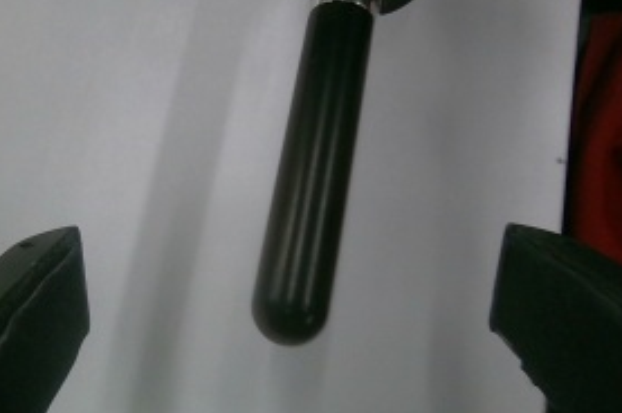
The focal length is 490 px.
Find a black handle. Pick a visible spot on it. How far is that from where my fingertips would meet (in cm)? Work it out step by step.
Where the fingertips would meet: pixel (282, 250), depth ≈ 11.4 cm
Black handle: pixel (302, 245), depth ≈ 10.0 cm
Ahead = object depth − fingertip depth = 10.0 − 11.4 = -1.4 cm
Right of the fingertips ≈ 0.3 cm
Down from the fingertips ≈ -0.2 cm
Straight-line distance = √(ahead² + right² + down²) = √((-1.4)² + 0.3² + (-0.2)²) = 1.4 cm
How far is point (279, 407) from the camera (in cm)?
15.1
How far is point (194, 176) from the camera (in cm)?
16.5
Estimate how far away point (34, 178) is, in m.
0.16
